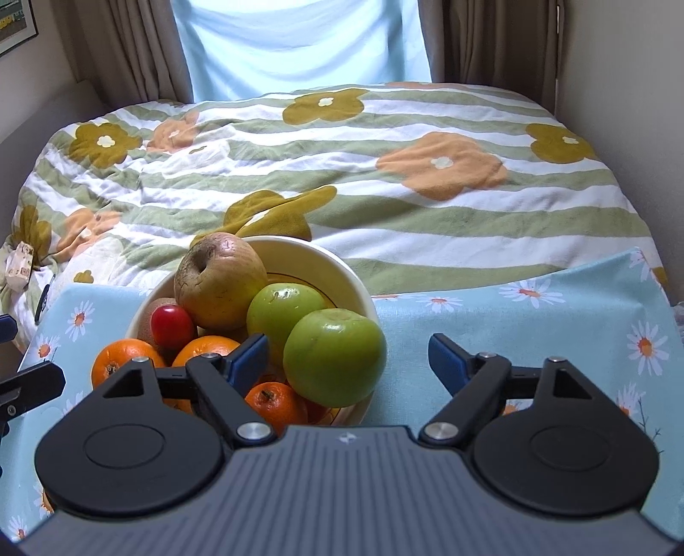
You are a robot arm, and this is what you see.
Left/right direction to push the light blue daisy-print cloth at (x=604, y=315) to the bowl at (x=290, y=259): left.
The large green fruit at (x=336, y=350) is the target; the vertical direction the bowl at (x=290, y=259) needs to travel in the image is down.
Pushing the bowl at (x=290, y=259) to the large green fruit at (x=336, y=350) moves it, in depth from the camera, closer
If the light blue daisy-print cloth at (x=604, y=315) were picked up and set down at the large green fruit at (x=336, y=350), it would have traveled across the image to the left.
